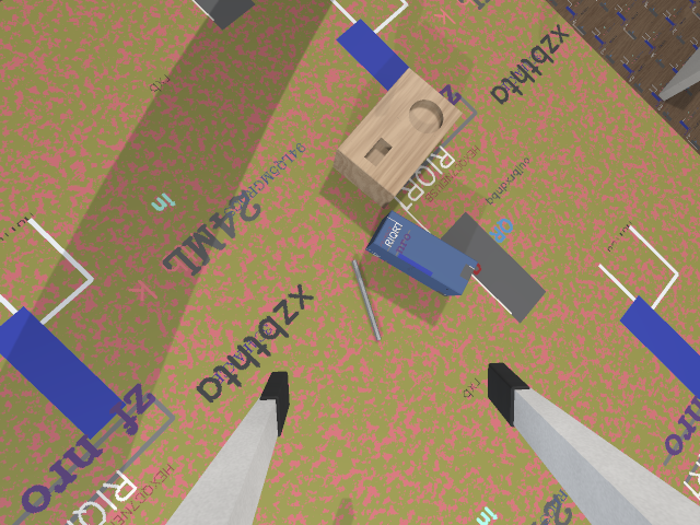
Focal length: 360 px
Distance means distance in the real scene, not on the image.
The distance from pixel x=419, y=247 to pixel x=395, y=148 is 0.078m.
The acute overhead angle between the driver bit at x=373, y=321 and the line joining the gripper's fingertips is 74°.
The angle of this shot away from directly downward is 11°.
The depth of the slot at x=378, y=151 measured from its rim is 0.008m.
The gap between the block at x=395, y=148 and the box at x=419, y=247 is 0.010m.
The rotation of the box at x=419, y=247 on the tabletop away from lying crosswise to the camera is 30°.
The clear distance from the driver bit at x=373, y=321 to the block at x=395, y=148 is 0.050m.
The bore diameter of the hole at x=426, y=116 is 0.028m.
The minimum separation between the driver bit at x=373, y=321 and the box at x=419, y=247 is 0.011m.
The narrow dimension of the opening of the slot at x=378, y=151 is 0.011m.
